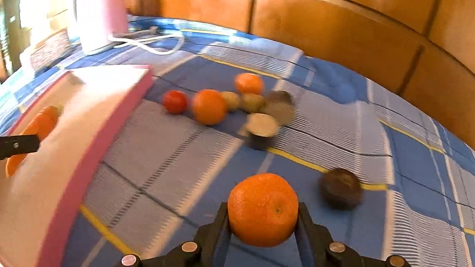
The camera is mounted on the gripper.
Would a line sliding down from the top of the photo reach the orange at 262,203 before the small red tomato at 175,101?

No

If the items were listed from top to bottom as they appear in the image, would the orange at 262,203 come before the small red tomato at 175,101?

No

